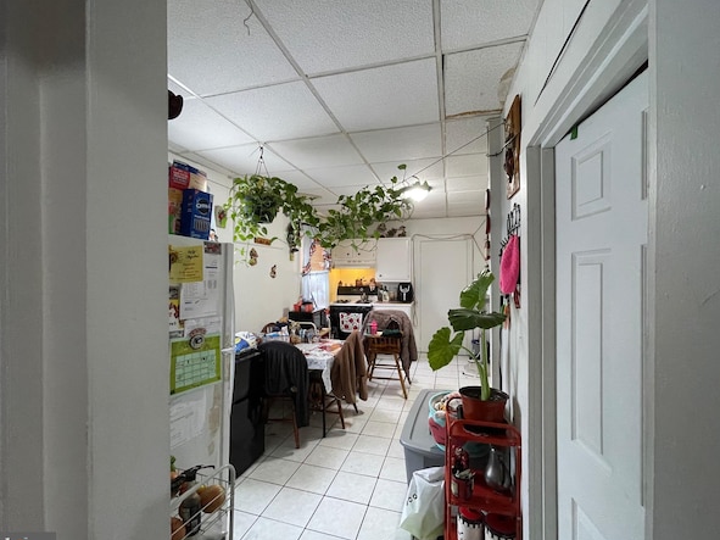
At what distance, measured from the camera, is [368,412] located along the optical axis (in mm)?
3247

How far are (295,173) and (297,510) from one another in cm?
270

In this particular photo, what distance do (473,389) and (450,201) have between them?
309 cm

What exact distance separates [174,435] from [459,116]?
2.21m

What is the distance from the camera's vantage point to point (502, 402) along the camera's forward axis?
1.48 metres

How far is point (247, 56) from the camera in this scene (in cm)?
134

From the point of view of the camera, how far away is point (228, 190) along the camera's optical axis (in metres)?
3.03

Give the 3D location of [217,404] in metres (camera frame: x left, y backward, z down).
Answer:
(0.64, -1.35, 0.60)

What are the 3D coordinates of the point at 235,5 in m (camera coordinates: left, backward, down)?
(0.45, -1.09, -0.94)

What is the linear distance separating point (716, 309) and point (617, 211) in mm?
636

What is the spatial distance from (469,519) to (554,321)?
3.37 ft

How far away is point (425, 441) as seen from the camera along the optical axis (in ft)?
6.02

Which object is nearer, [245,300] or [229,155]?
[229,155]

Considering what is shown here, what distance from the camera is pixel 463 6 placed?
1.12 m

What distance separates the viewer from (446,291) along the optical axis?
537 centimetres

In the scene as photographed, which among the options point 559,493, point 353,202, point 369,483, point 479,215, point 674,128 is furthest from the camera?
point 479,215

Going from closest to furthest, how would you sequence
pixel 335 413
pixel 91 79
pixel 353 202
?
1. pixel 91 79
2. pixel 353 202
3. pixel 335 413

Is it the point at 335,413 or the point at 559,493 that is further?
the point at 335,413

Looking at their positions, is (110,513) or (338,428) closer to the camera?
(110,513)

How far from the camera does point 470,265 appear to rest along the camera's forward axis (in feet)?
17.4

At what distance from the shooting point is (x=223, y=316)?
140 cm

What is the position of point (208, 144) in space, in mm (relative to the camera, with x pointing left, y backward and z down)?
(1147, -2287, -948)

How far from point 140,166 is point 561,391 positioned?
4.63 ft
